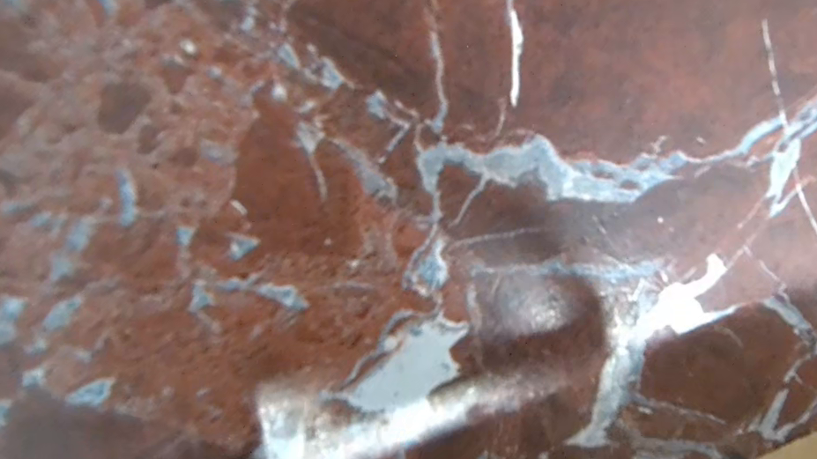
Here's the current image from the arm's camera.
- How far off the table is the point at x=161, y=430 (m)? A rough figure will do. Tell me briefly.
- Its height is 0.00 m.
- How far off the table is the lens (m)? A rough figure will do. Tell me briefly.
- It's 0.09 m up.
